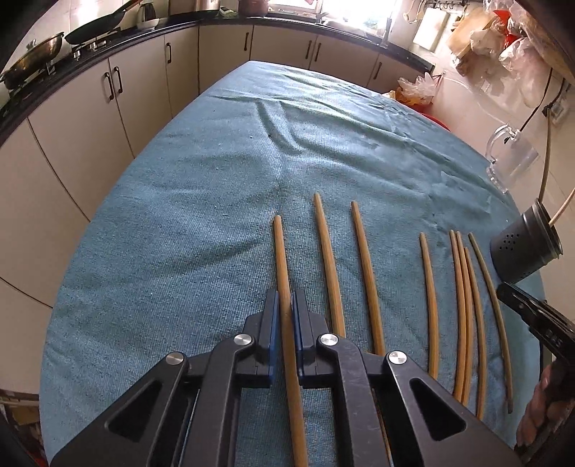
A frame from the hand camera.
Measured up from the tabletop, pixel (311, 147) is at 0.0 cm.
